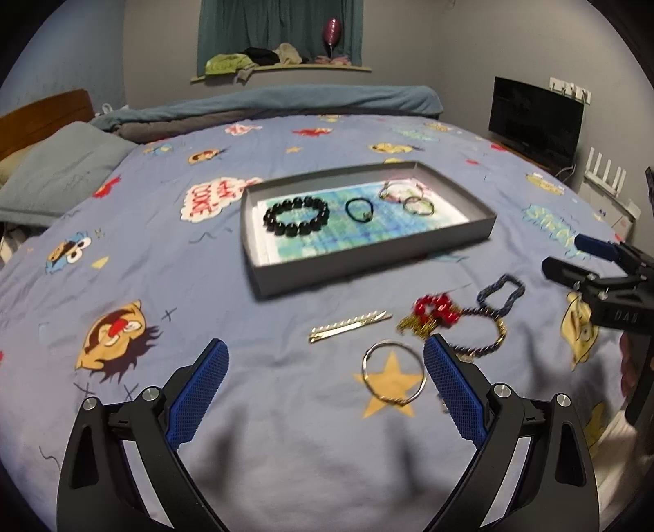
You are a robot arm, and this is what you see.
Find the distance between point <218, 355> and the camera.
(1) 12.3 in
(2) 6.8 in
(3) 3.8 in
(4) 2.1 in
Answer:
3
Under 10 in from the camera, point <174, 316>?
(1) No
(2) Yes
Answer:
2
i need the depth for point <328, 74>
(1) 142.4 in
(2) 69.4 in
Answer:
2
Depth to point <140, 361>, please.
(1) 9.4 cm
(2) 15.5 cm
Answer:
2
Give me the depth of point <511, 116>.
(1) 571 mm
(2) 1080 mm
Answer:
2
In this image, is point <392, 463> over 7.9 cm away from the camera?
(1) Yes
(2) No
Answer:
1
